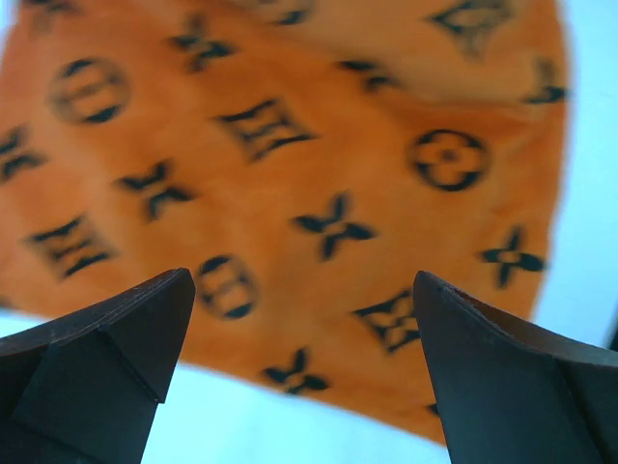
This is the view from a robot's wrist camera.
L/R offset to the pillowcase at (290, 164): 0.6 inches left
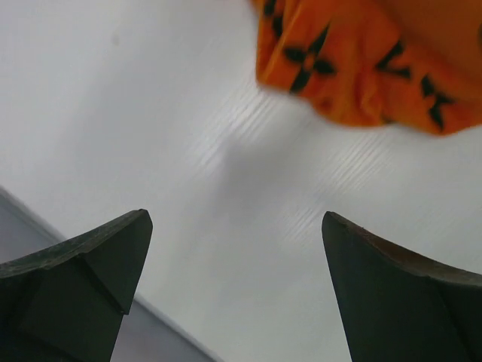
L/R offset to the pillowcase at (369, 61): 4.0 inches right
